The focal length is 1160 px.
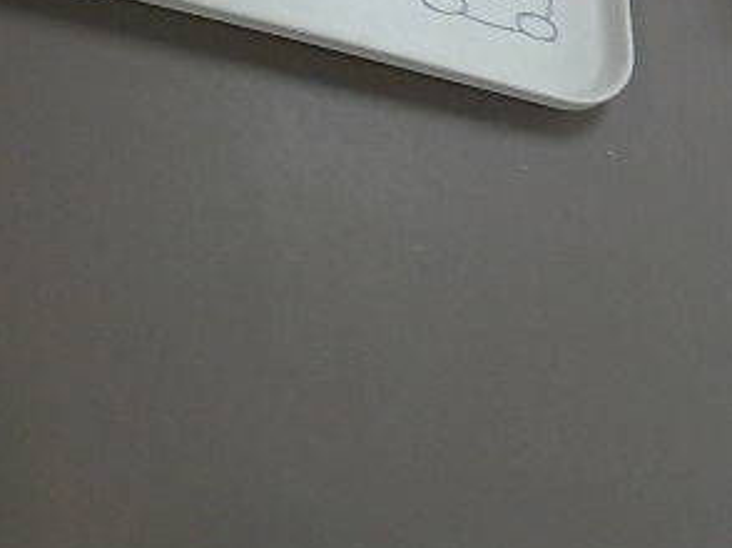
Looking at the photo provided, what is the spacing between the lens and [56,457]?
33.9 cm

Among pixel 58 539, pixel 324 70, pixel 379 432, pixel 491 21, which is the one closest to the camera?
pixel 58 539

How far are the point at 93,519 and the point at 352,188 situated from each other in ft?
0.458

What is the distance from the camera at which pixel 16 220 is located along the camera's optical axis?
0.362 m

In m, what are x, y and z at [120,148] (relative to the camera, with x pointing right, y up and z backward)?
(-0.078, 0.041, -0.382)

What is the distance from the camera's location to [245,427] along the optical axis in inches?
14.20

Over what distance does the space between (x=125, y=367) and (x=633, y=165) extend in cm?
21.5

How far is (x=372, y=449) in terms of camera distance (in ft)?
1.220

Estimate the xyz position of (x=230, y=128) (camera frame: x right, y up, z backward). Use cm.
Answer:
(-4.5, 4.9, -39.9)

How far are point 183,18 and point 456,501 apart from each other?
190mm

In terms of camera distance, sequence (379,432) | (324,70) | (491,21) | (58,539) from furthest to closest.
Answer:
1. (491,21)
2. (324,70)
3. (379,432)
4. (58,539)

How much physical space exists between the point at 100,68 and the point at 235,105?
45 millimetres

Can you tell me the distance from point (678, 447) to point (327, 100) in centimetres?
17.8

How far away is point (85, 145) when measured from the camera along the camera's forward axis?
0.378 meters

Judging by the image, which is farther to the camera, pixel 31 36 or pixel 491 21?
pixel 491 21

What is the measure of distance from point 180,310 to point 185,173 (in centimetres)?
4.8

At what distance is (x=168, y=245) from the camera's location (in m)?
0.375

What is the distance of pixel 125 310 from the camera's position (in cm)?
36.2

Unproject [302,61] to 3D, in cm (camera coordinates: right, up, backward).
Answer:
(-2.3, 7.7, -42.0)

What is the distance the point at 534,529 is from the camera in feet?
1.245

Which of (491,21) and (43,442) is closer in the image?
(43,442)

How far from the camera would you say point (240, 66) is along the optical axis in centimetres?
41.0

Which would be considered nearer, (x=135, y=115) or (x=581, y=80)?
(x=135, y=115)
